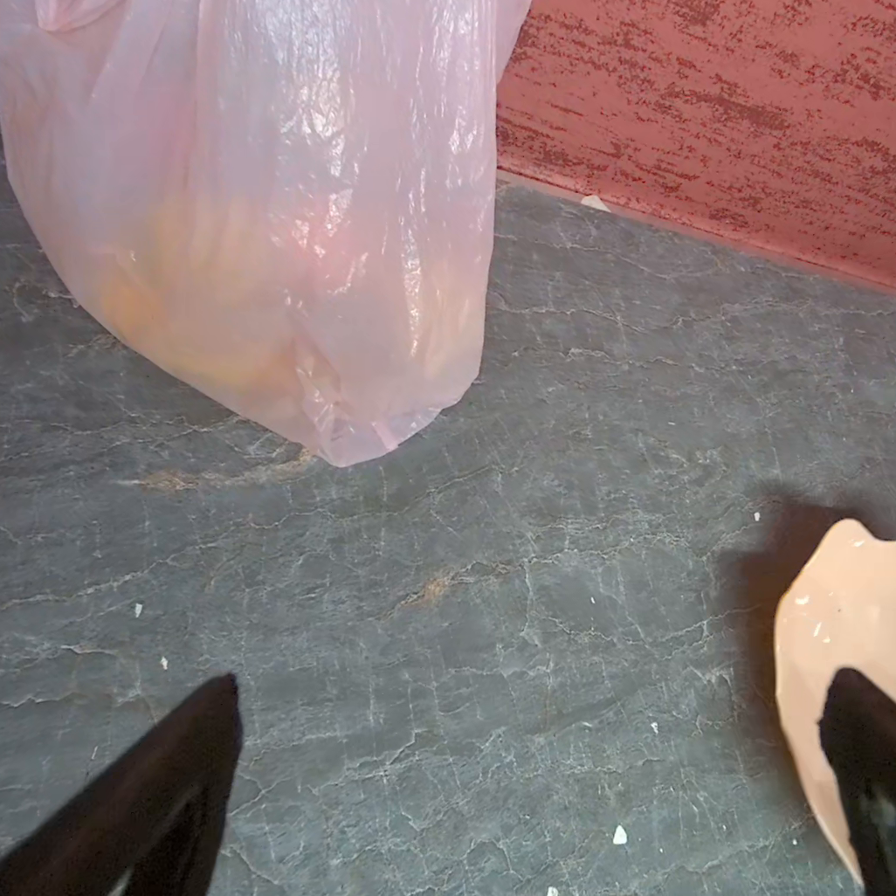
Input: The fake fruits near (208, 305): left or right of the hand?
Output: left
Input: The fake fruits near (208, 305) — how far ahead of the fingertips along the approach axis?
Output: About 21.1 cm along the axis.
